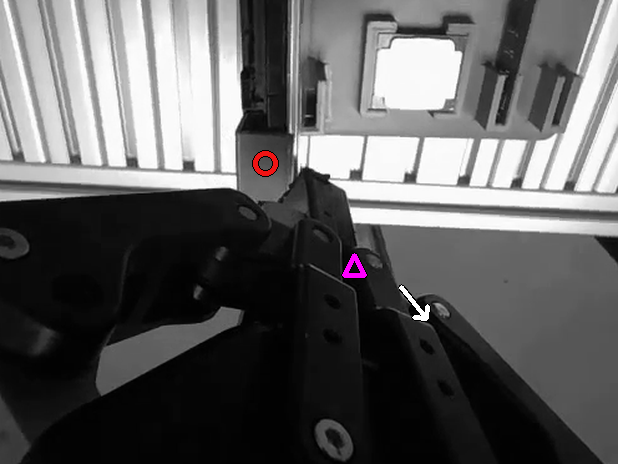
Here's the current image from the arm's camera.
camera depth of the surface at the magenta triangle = 0.124 m
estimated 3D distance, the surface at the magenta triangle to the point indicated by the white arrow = 0.021 m
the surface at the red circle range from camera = 0.172 m
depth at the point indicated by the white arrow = 0.116 m
